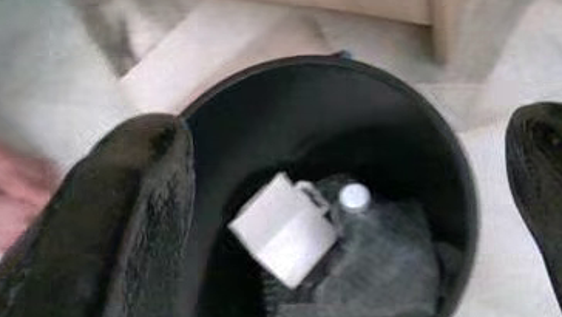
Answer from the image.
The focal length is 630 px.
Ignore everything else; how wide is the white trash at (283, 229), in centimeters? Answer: 9.1
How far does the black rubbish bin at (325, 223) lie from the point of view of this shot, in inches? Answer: 24.7
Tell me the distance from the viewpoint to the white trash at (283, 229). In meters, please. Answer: 0.626
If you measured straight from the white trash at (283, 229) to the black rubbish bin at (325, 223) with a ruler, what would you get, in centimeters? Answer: 4.2
